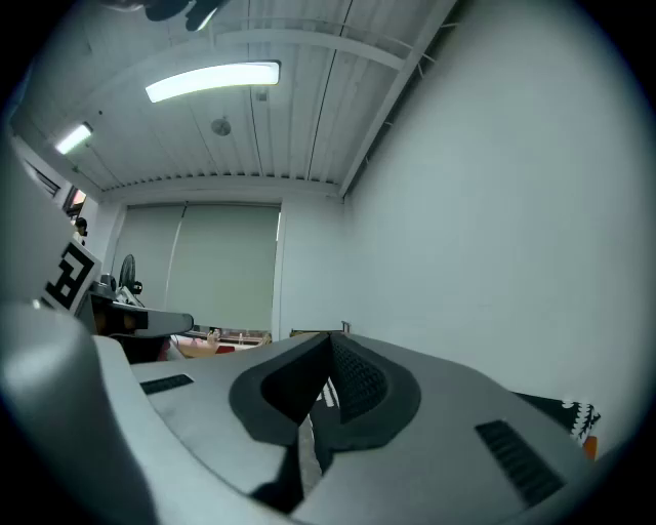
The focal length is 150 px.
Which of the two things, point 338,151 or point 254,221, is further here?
point 254,221

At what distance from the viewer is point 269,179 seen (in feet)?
7.160

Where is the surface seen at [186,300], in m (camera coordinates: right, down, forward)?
(-2.114, 0.623, 1.785)

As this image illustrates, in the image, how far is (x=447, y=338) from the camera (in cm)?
66.8

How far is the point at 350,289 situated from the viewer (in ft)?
6.707

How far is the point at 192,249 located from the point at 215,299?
0.908 meters

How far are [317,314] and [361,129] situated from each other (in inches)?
90.61

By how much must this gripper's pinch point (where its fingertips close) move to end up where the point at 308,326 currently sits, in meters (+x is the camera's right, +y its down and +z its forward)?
(-0.256, 0.813, 1.780)

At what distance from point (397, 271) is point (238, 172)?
2577 mm

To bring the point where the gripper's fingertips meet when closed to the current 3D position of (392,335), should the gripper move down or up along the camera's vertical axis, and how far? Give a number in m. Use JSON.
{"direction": "down", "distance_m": 0.574}

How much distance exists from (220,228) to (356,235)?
2078 mm

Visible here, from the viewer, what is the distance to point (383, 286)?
1.334 meters

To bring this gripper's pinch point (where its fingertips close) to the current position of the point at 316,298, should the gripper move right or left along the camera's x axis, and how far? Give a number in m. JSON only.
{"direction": "left", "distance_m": 0.155}

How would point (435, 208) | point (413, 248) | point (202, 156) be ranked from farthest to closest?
point (202, 156), point (413, 248), point (435, 208)

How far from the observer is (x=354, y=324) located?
1841 millimetres

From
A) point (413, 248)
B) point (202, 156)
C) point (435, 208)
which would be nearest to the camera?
point (435, 208)

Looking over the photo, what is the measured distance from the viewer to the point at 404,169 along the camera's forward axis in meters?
1.112

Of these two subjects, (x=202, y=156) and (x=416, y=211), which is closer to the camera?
(x=416, y=211)

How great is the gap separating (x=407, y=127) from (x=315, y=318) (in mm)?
2268

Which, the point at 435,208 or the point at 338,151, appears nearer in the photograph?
the point at 435,208

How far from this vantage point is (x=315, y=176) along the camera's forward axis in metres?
2.267

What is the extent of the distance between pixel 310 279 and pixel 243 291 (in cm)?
97.0

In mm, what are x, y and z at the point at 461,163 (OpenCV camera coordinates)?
(729, -523, 613)

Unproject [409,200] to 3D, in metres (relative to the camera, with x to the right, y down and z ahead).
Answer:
(0.620, -0.449, 1.071)

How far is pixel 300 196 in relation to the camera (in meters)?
2.318

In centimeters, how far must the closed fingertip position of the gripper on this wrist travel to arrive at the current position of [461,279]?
87.8

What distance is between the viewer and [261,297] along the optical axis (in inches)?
79.89
